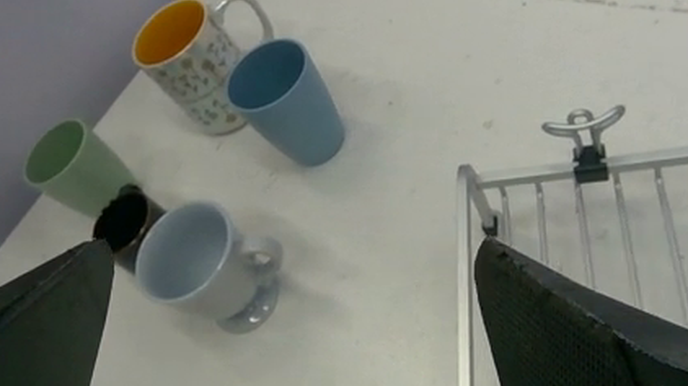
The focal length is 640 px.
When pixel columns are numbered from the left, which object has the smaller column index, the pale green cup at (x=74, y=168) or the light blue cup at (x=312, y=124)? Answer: the pale green cup
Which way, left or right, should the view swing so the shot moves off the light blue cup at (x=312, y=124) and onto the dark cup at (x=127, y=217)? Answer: left
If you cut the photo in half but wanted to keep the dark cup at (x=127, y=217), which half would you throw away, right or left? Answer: right
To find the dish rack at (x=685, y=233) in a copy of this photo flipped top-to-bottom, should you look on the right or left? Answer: right
